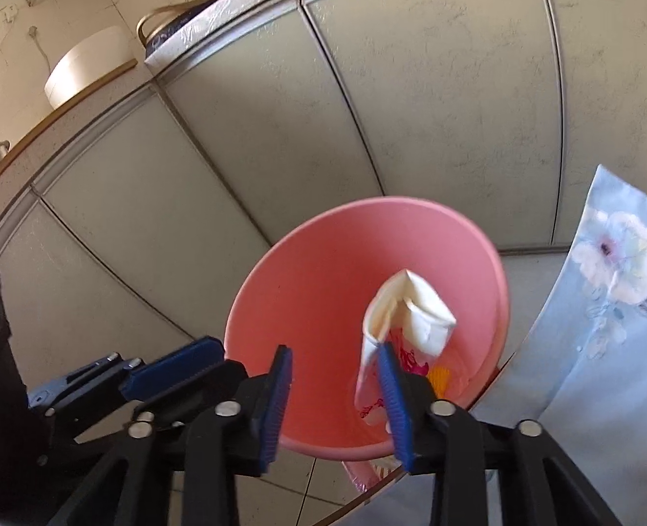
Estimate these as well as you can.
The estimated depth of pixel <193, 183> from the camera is 646 mm.
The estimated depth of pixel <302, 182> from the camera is 676 mm.
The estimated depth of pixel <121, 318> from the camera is 470 mm.
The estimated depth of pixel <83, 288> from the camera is 404 mm.
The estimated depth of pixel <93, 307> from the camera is 419 mm.
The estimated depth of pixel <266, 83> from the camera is 495 mm.
